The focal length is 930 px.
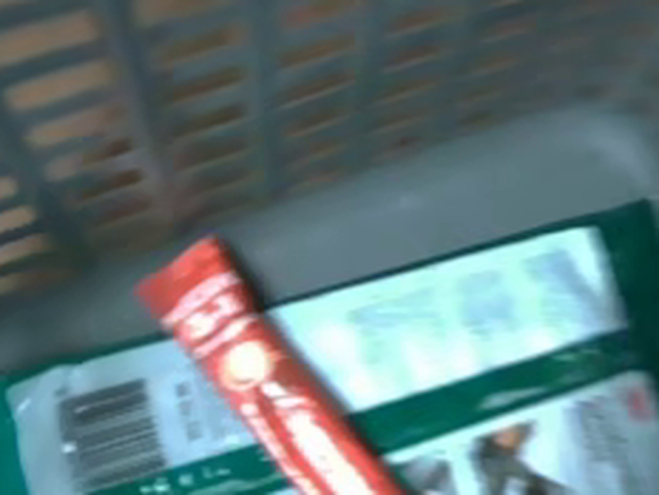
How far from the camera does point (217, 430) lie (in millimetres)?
368

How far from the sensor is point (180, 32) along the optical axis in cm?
26.3

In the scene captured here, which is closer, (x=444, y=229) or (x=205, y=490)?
(x=205, y=490)

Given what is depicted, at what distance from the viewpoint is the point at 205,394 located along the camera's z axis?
14.67 inches

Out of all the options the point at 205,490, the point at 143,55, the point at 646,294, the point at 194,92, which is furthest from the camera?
the point at 646,294

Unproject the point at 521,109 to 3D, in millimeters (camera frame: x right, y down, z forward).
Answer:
(84, -60, 399)

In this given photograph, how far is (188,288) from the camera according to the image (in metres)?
0.379

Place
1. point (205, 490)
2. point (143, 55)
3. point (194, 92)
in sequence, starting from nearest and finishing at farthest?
point (143, 55) → point (194, 92) → point (205, 490)

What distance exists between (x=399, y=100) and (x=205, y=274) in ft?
0.333

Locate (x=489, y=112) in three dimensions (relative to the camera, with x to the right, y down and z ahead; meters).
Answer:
(0.069, -0.057, 0.389)

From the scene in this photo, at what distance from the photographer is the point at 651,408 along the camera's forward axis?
0.380m

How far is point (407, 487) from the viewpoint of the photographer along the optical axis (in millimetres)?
364

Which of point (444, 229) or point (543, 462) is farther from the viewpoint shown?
point (444, 229)

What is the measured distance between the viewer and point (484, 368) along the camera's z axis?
0.381m

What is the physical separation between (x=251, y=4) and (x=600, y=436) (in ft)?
0.745

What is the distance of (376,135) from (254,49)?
96mm

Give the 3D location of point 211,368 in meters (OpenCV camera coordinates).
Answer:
(-0.042, 0.046, 0.370)

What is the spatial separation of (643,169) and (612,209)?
2.6 centimetres

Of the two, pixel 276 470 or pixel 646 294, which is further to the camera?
pixel 646 294

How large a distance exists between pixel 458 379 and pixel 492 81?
122 mm

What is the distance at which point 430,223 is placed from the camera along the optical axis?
1.337ft

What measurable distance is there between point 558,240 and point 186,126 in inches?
6.93

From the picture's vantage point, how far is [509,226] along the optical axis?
1.343ft
